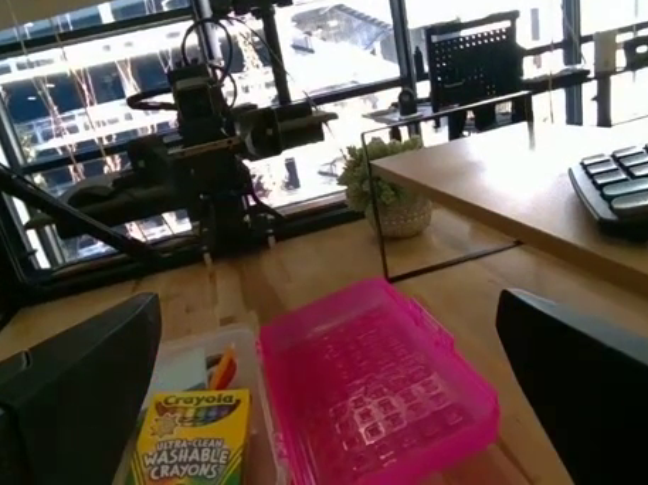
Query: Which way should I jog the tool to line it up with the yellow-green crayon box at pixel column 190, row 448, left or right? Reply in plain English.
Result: Aligning the TCP with the yellow-green crayon box requires a shift to the left.
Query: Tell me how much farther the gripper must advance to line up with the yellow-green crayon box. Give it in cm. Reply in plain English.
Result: In the gripper's forward direction, the gap from the tips to the yellow-green crayon box measures 13.0 cm.
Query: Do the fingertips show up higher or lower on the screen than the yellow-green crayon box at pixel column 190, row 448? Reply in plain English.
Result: The fingertips are higher in the picture.
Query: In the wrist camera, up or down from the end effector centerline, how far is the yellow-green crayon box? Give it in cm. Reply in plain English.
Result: In the gripper frame, the vertical correction needed to align with the yellow-green crayon box is 17.8 cm down.
